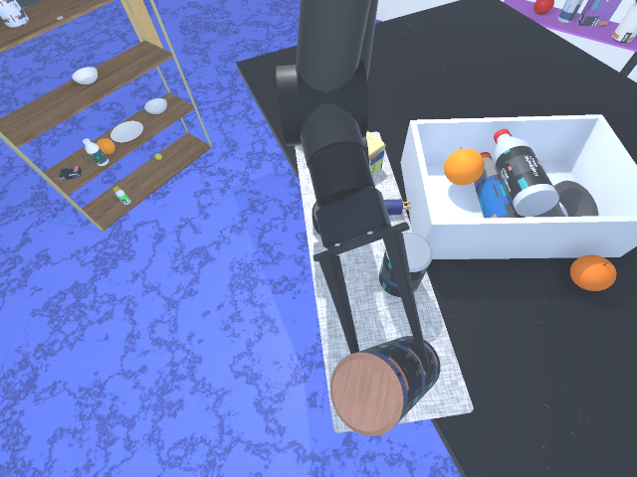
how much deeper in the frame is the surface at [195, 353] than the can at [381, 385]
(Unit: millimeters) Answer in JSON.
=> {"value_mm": 1291}
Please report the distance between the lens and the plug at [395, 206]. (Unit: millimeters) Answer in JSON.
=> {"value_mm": 684}
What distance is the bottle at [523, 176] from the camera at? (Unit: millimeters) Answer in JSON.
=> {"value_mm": 576}
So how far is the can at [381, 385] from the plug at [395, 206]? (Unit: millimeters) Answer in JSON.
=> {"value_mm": 506}
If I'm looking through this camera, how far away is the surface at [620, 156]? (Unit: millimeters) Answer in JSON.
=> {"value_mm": 617}
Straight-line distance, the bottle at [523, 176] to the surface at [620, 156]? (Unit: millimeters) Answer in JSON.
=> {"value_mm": 213}
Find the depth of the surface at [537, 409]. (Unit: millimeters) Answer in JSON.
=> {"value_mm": 506}
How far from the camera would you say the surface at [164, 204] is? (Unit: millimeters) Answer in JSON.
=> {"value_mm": 1982}
